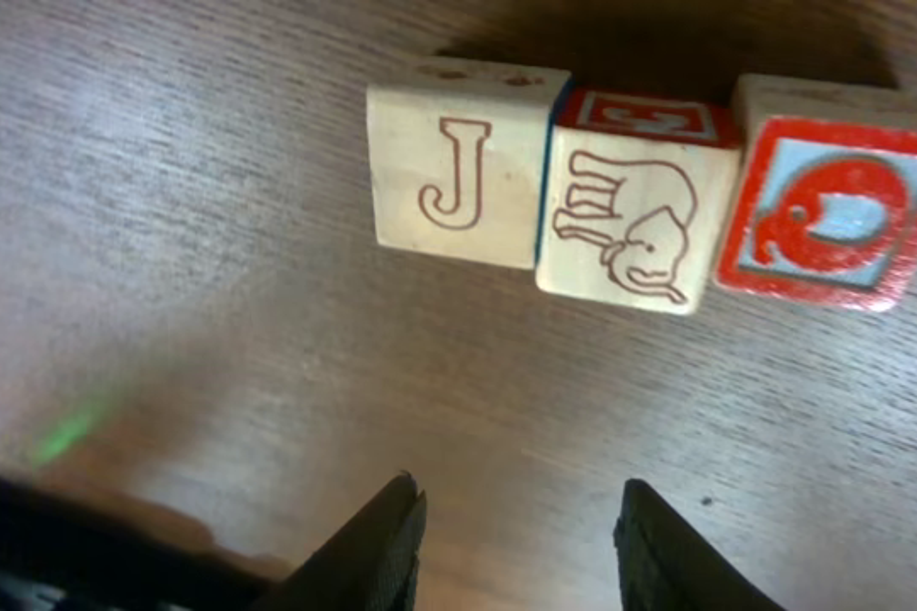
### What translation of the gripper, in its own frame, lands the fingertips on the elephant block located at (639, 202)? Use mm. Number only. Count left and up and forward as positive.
-20, 49, 16

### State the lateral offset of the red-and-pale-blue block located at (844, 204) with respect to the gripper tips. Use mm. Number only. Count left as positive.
-50

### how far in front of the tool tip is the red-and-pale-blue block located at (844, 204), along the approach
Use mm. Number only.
10

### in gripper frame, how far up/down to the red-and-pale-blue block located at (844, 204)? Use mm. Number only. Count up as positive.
50

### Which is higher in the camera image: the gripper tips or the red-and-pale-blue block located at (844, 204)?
the red-and-pale-blue block located at (844, 204)

